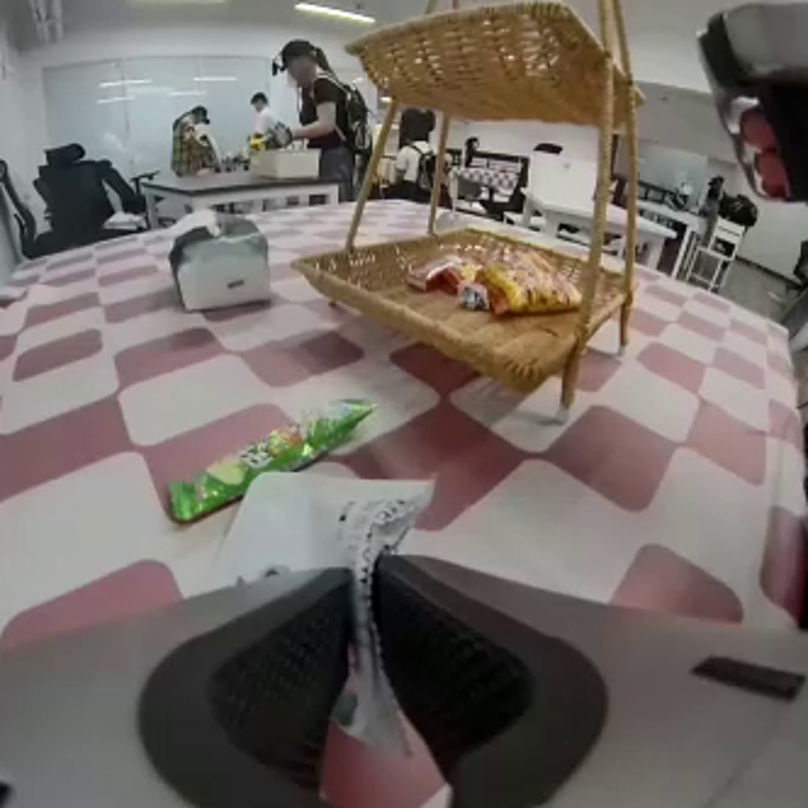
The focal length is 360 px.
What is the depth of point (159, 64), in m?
3.459
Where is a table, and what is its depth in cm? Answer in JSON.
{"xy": [62, 429], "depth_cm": 19.5}
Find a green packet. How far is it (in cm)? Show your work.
Position in the image: (266, 461)
Opposite edges: (169, 510), (373, 406)
Size in the image = sqrt((373 - 169)^2 + (510 - 406)^2) = 229 px
Actual size ≈ 11.0 cm
Distance from the camera = focal length * actual size / size in the image = 360 * 11.0 / 229 = 17.3 cm
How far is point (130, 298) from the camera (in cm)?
37.5
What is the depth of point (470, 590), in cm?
8.5
